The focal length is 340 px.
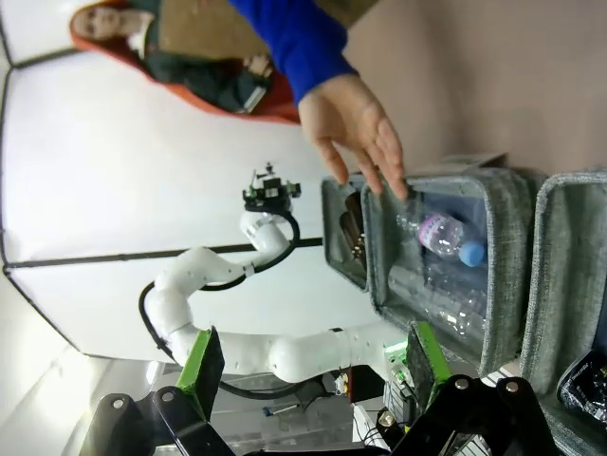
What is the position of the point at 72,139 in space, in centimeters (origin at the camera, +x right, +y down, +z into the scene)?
(-91.2, -37.7, 110.8)

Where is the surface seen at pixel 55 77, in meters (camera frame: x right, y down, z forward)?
(-1.023, -0.647, 1.046)

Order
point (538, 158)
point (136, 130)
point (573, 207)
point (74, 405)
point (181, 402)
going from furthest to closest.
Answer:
point (74, 405)
point (136, 130)
point (538, 158)
point (573, 207)
point (181, 402)

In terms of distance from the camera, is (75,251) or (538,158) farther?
(75,251)

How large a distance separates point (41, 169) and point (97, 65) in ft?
1.581

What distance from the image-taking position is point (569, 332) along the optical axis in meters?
0.250

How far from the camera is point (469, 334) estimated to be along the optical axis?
1.376 feet

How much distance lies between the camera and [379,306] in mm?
565

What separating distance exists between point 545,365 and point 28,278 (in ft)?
5.795

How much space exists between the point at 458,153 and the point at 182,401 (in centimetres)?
46.4

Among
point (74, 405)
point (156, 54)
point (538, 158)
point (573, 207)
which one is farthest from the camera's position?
point (74, 405)

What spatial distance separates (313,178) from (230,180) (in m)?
0.305

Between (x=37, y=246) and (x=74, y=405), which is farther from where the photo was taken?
(x=74, y=405)

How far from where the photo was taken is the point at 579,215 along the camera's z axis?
9.15 inches

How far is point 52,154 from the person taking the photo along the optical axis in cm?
110.4

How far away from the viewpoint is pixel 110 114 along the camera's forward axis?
1.112 m

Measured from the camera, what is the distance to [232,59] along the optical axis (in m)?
1.005

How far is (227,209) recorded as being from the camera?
125.6 cm

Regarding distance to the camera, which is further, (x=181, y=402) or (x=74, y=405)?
(x=74, y=405)

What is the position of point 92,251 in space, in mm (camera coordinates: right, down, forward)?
(-854, 66, 1212)

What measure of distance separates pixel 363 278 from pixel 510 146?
0.448 metres

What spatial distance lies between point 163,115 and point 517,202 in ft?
3.913

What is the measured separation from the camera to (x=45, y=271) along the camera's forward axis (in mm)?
1197
